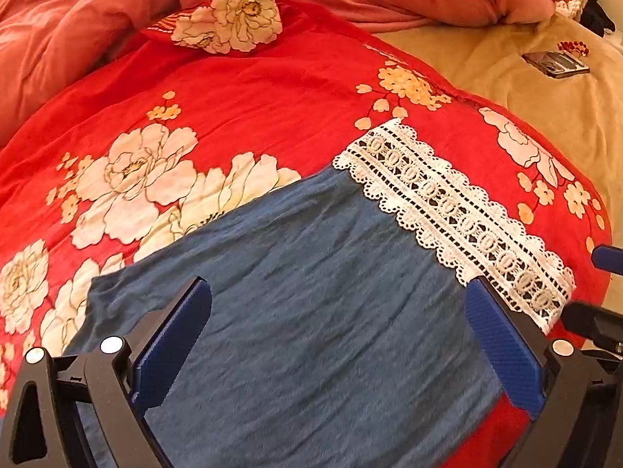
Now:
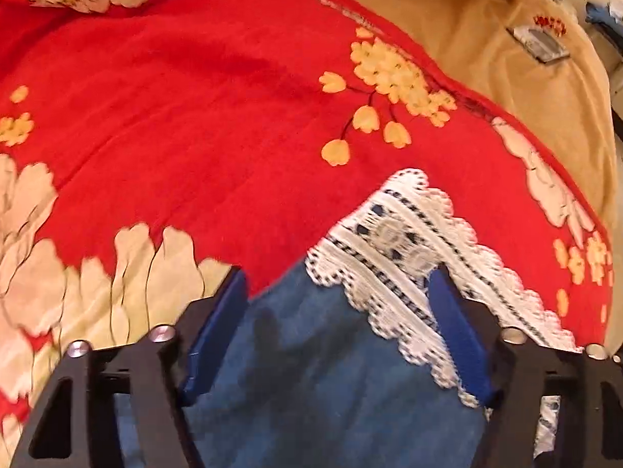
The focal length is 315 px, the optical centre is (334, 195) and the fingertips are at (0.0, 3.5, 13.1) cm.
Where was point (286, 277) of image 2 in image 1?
[322, 171]
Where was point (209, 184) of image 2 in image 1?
[292, 137]
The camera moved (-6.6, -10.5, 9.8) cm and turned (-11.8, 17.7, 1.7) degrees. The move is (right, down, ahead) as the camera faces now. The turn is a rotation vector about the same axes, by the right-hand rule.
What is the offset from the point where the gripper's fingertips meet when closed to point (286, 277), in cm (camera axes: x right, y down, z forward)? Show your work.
Same point in image 1: (322, 171)
Lens distortion: small
Corrected for the turn = (322, 171) rotated by (11.8, -17.7, -1.7) degrees = (215, 101)
Shift in y = 101 − 277 = -176 px
Pixels from centre = 101 − 195 = -94 px
Depth = (focal length × move down − pixels from centre × move ahead) ÷ shift = (315 × (-10.5) − (-94) × 9.8) ÷ (-176) = (-3307.5 − (-921.2)) ÷ (-176) = -2386.3 ÷ (-176) = 13.6 cm
Right of the camera ≈ -2.1 cm
Down from the camera ≈ 3.7 cm
Offset = (right, down, depth) − fingertips = (-2.1, 3.7, 13.6) − (0.0, 3.5, 13.1) = (-2.1, 0.2, 0.5) cm
If I closed now, would that point be between the fingertips? maybe
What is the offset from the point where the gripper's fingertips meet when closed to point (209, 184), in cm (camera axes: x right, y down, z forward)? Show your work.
Same point in image 1: (292, 137)
Lens distortion: small
Corrected for the turn = (292, 137) rotated by (11.8, -17.7, -1.7) degrees = (175, 59)
Shift in y = 59 − 184 = -125 px
Pixels from centre = 59 − 195 = -136 px
Depth = (focal length × move down − pixels from centre × move ahead) ÷ shift = (315 × (-10.5) − (-136) × 9.8) ÷ (-125) = (-3307.5 − (-1332.8)) ÷ (-125) = -1974.7 ÷ (-125) = 15.8 cm
Right of the camera ≈ -6.7 cm
Down from the camera ≈ -0.6 cm
Offset = (right, down, depth) − fingertips = (-6.7, -0.6, 15.8) − (0.0, 3.5, 13.1) = (-6.7, -4.1, 2.7) cm
If I closed now, would that point be between the fingertips? no
